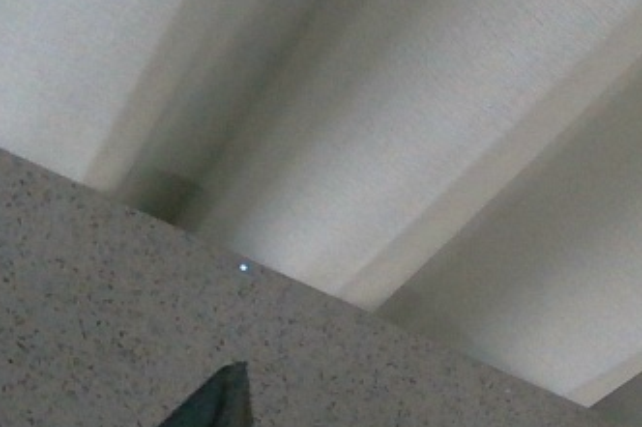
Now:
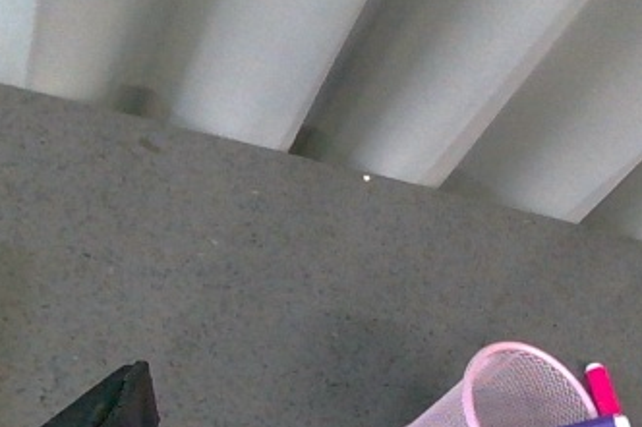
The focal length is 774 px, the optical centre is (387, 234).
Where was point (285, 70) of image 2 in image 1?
[90, 10]
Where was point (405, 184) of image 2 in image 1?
[313, 292]
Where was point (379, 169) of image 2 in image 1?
[270, 258]
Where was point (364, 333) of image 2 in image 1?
out of view
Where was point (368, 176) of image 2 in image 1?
[247, 267]
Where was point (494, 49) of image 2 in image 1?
[505, 44]
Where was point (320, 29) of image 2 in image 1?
out of view
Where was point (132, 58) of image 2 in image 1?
out of view
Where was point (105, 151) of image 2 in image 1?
out of view
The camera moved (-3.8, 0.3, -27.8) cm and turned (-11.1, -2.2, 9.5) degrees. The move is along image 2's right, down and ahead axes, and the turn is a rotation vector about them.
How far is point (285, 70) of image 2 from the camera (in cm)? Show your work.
Match in image 1: (90, 10)
Lens distortion: small
Corrected for the turn = (90, 10) rotated by (11.1, 2.2, -9.5) degrees = (56, -104)
Disparity in x = 56 - 285 = -229 px
Pixels from centre = 56 - 387 = -331 px
Depth = (focal length * move right - pixels from centre * move ahead) / disparity = (774 * (-3.8) - (-331) * (-27.8)) / (-229) = (-2941.2 - 9201.8) / (-229) = -12143 / (-229) = 53.0 cm
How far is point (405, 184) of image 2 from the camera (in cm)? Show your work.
Match in image 1: (313, 292)
Lens distortion: small
Corrected for the turn = (313, 292) rotated by (11.1, 2.2, -9.5) degrees = (341, 151)
Disparity in x = 341 - 405 = -64 px
Pixels from centre = 341 - 387 = -46 px
Depth = (focal length * move right - pixels from centre * move ahead) / disparity = (774 * (-3.8) - (-46) * (-27.8)) / (-64) = (-2941.2 - 1278.8) / (-64) = -4220 / (-64) = 65.9 cm
